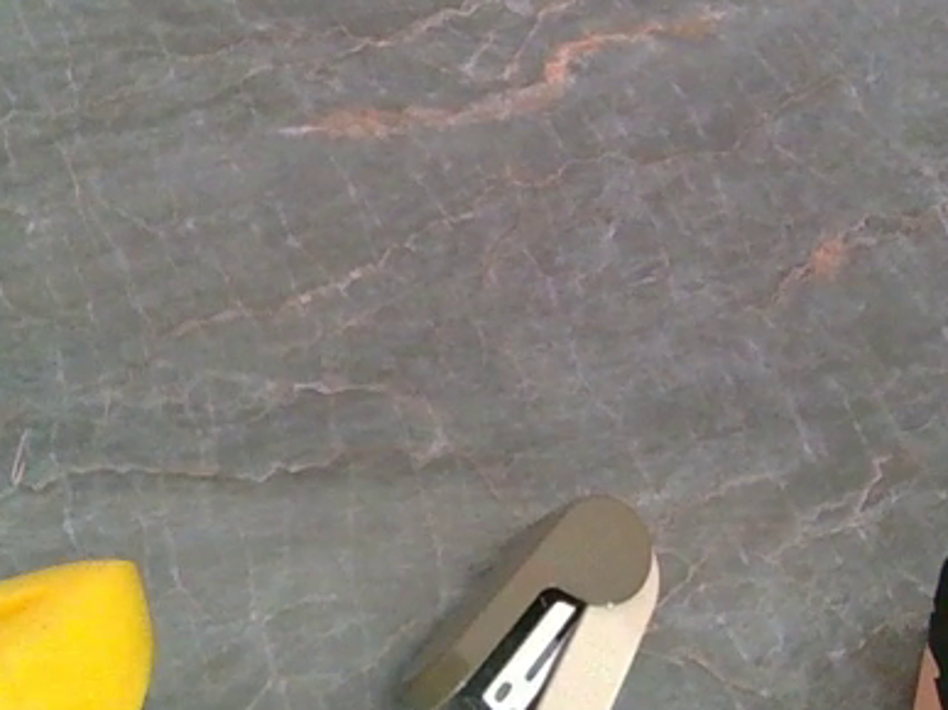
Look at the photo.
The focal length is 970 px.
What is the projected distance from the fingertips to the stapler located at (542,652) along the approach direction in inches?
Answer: 3.4 inches
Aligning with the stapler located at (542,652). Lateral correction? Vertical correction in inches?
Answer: Right by 0.1 inches and down by 4.1 inches
